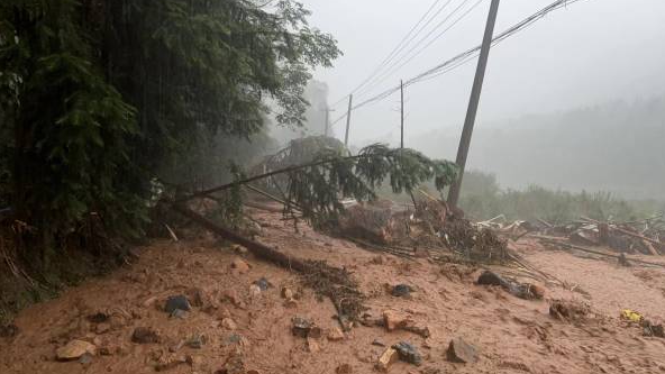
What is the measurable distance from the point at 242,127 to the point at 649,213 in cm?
1687

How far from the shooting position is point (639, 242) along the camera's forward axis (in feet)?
35.9

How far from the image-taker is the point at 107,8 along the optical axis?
4.49 metres

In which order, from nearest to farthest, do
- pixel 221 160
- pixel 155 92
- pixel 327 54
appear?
pixel 155 92, pixel 327 54, pixel 221 160

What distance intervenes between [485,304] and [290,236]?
3.89m

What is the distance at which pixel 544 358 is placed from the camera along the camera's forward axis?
12.7 ft

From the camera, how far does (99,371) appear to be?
321cm

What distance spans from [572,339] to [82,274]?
5.52 metres

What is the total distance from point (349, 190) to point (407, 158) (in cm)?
104

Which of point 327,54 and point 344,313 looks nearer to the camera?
point 344,313

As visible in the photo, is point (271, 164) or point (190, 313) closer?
point (190, 313)

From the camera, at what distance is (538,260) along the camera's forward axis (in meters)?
8.99

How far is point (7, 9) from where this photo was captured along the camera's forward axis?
10.6 ft

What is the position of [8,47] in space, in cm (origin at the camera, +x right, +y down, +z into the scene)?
(-248, -107, 314)

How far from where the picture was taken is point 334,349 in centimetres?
380

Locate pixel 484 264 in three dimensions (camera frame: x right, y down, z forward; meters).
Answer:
(2.85, 1.45, 7.53)

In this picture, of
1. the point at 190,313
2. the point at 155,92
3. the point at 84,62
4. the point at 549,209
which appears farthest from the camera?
the point at 549,209

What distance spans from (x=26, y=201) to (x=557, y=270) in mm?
8805

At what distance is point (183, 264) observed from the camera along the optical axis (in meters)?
5.42

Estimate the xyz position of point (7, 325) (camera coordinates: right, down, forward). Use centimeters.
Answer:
(-287, 122, 362)

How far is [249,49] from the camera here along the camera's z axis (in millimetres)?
5162

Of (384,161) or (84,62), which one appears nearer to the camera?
(84,62)

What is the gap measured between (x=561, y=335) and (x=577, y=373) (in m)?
0.93
